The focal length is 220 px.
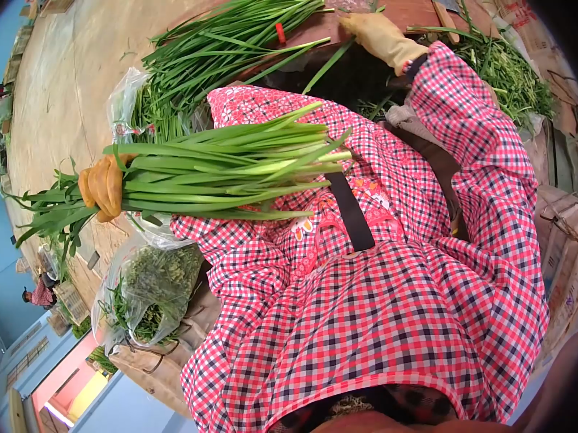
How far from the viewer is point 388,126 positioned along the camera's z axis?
56.7 cm

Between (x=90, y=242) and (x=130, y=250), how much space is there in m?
1.348

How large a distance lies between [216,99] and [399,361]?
455mm

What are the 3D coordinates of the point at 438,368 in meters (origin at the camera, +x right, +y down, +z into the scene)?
(0.093, 0.088, 0.085)

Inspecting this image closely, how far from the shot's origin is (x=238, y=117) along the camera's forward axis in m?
0.358

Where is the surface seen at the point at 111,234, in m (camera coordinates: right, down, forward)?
(-1.292, 0.126, 1.238)

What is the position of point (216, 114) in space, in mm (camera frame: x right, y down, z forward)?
(-133, -195, 372)

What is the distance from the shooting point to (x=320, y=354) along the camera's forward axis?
14.0 cm

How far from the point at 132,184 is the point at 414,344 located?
0.948 feet

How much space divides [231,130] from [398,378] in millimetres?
260

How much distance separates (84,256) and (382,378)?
264.2 cm

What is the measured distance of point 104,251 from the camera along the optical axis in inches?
53.80

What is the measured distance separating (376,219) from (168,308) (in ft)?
2.416

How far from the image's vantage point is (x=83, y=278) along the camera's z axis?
5.772ft

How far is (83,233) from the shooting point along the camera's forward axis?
4.568 feet

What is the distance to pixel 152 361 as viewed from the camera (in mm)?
561

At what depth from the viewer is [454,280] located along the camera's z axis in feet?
0.517

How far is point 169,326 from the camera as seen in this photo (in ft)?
2.067
